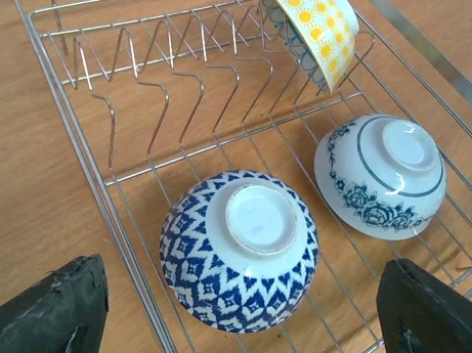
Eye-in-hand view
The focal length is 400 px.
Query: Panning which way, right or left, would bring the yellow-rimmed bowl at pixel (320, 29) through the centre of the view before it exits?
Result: right
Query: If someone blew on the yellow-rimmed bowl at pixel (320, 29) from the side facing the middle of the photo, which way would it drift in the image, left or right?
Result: right
